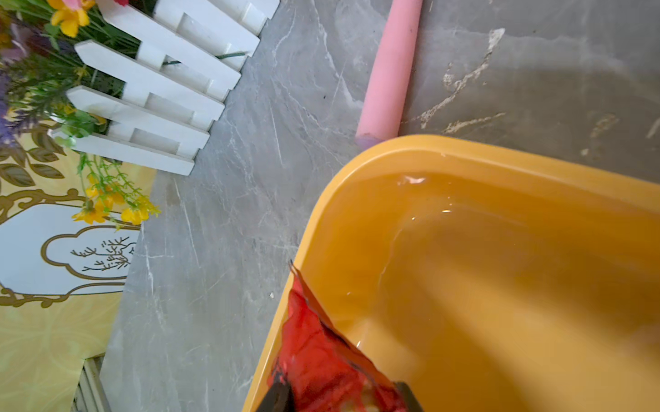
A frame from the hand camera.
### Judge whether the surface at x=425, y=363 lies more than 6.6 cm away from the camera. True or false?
true

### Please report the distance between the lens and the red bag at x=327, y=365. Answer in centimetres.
7.7 cm

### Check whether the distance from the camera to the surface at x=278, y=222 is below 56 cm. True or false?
true

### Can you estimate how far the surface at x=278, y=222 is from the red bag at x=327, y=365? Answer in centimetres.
18.3 cm

